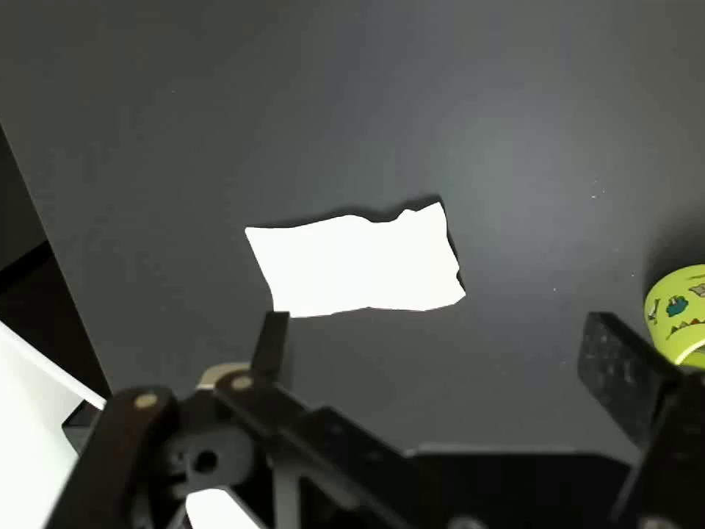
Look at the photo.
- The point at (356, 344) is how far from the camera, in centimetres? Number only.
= 60
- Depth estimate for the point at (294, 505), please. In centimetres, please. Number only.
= 10
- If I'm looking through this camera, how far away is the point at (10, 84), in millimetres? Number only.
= 524
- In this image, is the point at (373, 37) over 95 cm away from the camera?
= Nope
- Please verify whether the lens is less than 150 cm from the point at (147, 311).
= Yep
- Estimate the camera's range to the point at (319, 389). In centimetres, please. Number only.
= 65
